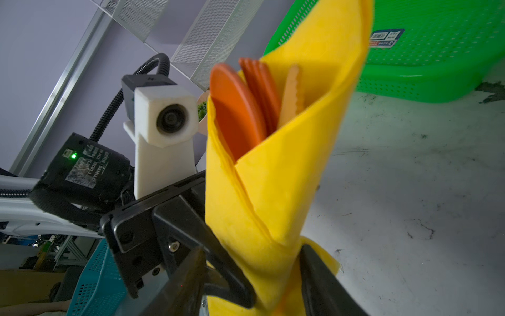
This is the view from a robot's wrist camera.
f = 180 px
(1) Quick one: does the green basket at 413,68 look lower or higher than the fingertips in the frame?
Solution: Higher.
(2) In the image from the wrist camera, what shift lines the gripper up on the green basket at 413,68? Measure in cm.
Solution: 16.3cm right; 7.9cm up.
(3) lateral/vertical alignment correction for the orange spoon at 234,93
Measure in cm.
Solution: 0.4cm left; 7.7cm up.
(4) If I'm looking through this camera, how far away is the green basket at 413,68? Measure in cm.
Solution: 17.3cm.
